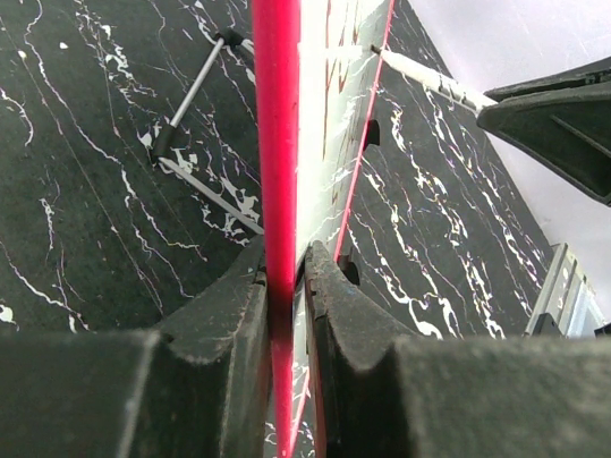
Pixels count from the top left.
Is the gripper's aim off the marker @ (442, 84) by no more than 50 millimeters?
nope
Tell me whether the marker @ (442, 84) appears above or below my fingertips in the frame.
above
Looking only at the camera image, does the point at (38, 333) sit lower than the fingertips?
yep
